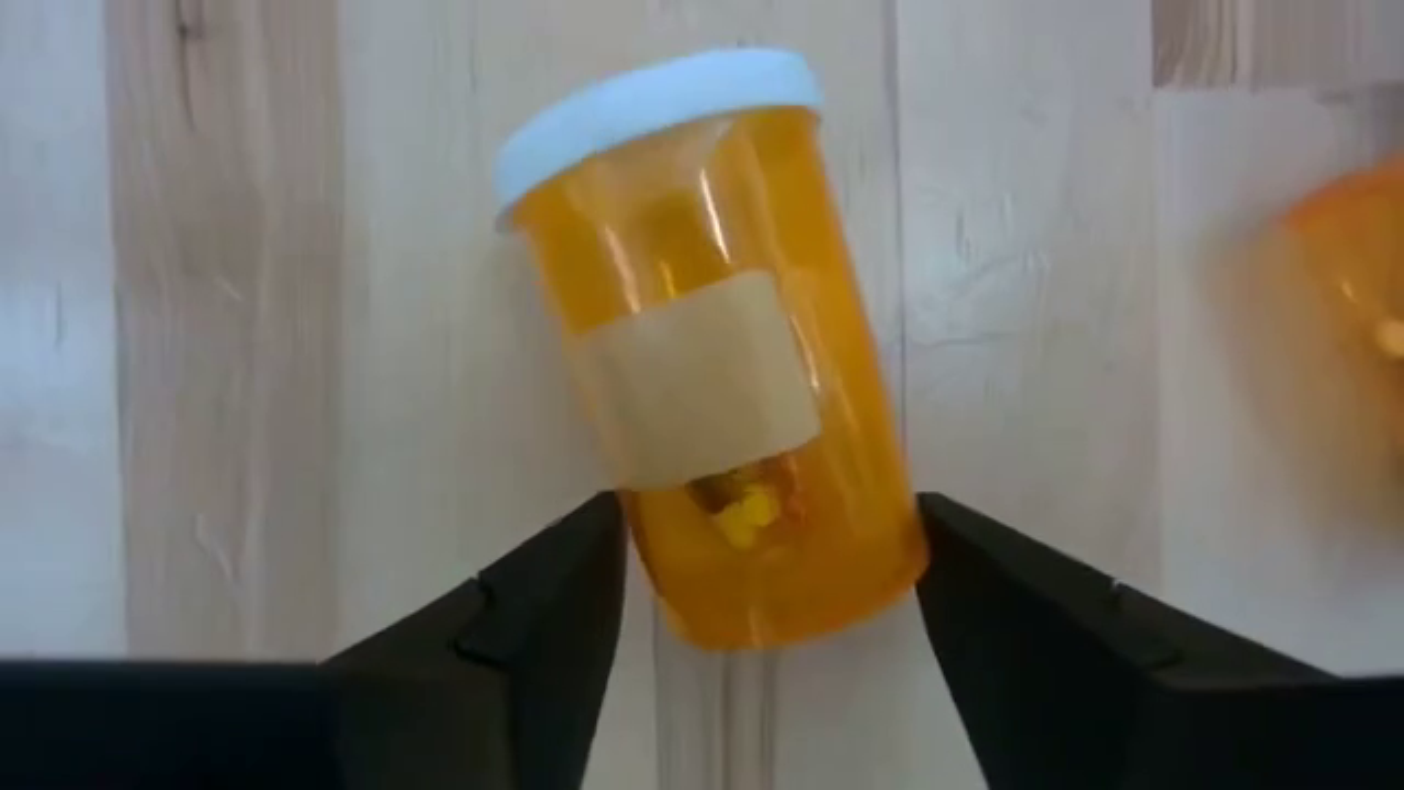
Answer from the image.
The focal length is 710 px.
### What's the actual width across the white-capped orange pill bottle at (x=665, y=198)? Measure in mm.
38 mm.

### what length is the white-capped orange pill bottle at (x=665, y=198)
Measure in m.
0.07 m.

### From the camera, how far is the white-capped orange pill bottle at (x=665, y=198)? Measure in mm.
82 mm.

